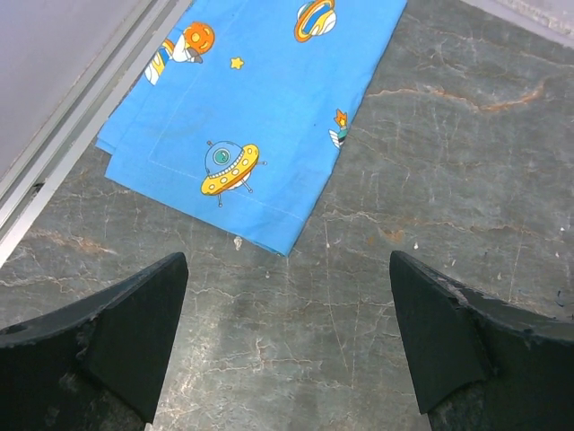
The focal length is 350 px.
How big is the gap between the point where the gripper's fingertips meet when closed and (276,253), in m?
0.122

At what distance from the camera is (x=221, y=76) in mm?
300

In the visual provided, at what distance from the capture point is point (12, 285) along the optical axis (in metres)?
0.252

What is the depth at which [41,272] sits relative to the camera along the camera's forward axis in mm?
256

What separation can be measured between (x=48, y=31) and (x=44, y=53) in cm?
1.7

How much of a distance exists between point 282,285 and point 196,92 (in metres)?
0.176

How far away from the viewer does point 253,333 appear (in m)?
0.257

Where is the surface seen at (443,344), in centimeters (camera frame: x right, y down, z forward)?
(4.2, 3.6, 9.6)

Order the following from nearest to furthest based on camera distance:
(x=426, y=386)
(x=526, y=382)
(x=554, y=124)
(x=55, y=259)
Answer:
(x=526, y=382), (x=426, y=386), (x=55, y=259), (x=554, y=124)

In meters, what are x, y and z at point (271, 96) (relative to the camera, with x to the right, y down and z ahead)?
(-0.018, -0.101, 0.298)

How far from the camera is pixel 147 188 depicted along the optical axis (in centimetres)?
27.7

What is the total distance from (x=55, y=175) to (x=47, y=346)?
259mm

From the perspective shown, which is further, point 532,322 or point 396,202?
point 396,202

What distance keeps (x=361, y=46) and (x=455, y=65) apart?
96 mm

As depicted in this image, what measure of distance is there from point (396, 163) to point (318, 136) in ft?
0.238

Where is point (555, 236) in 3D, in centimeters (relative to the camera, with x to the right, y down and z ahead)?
(22.6, 1.9, 29.7)

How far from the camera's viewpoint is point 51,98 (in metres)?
0.289

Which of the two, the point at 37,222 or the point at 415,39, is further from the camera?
the point at 415,39

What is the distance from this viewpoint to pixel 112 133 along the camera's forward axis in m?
0.284

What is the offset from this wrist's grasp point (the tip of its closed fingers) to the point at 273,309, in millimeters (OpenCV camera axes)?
(-12, 52, 114)

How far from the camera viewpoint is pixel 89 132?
285 mm

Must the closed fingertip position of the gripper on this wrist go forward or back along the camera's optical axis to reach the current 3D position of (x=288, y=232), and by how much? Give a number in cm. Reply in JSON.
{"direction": "forward", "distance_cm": 11.9}

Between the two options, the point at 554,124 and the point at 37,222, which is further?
the point at 554,124

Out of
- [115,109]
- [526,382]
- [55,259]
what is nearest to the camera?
[526,382]

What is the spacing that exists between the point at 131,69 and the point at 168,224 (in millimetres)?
143

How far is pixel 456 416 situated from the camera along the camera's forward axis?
0.090 metres

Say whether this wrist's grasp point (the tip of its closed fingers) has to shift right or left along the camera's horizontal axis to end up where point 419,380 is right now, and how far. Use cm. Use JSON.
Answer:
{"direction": "right", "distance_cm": 4.5}
